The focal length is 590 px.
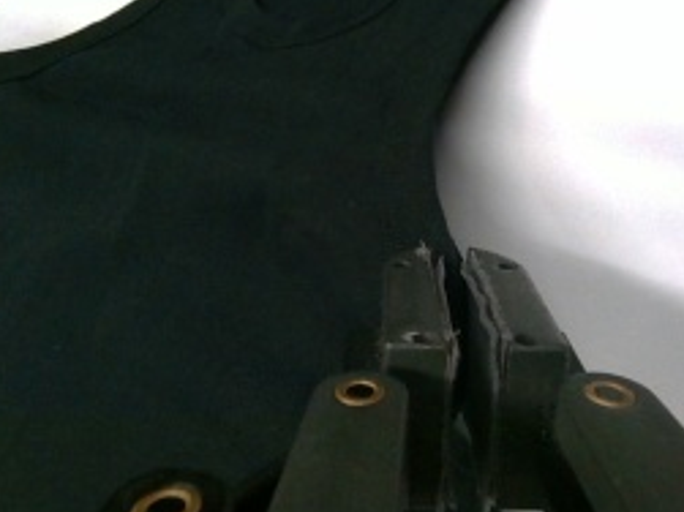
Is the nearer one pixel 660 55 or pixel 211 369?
pixel 660 55

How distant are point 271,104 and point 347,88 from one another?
3.6 centimetres

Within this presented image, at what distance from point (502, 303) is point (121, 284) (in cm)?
18.9

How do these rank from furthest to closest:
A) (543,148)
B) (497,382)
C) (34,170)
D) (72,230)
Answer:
(34,170), (72,230), (543,148), (497,382)

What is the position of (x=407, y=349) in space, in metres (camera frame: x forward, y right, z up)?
(0.080, 0.009, -0.013)

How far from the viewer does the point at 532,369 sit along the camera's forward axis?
7.6 cm

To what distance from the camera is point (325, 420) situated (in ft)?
0.22

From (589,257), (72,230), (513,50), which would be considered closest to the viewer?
(589,257)

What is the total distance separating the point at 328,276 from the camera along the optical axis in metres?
0.19

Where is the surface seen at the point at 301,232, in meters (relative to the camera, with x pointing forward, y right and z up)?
(0.200, -0.013, 0.008)

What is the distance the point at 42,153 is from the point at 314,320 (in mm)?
215

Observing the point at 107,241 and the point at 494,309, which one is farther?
the point at 107,241

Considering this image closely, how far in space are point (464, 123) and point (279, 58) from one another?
0.344ft

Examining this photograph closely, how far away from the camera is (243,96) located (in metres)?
0.26

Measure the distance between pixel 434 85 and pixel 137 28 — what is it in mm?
200

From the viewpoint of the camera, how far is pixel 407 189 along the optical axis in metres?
0.19

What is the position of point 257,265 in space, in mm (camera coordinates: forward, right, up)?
(205, -28, -3)

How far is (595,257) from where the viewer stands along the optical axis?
0.15 metres

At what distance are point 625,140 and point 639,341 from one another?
5.8 cm

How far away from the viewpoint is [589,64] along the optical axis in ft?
0.57

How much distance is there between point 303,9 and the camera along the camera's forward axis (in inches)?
10.49

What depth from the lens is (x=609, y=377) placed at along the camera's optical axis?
7.2 cm

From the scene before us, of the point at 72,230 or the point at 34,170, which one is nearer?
the point at 72,230
